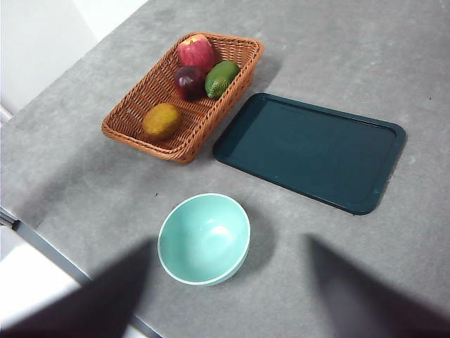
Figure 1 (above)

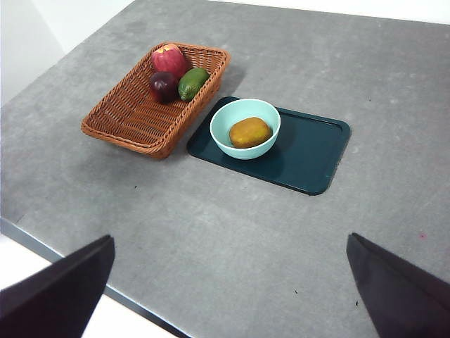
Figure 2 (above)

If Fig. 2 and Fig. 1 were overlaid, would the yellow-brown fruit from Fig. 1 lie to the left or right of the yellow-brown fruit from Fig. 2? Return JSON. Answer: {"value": "left"}
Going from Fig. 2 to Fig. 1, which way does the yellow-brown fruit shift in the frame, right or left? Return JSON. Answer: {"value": "left"}
